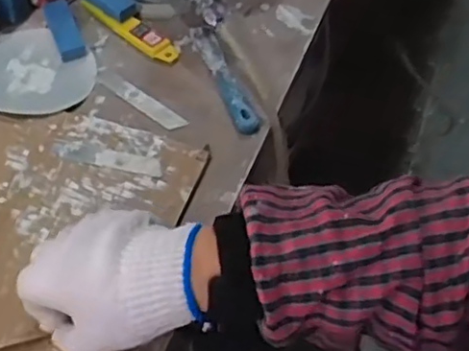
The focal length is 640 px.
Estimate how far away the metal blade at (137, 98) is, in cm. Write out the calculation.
Edge pixels: (97, 69), (182, 126)
Physical size: about 9.4 cm
Size in pixels = sqrt((182 - 97)^2 + (126 - 69)^2) = 102 px
Distance = focal length * physical size / size in pixels = 640 * 9.4 / 102 = 59.0 cm
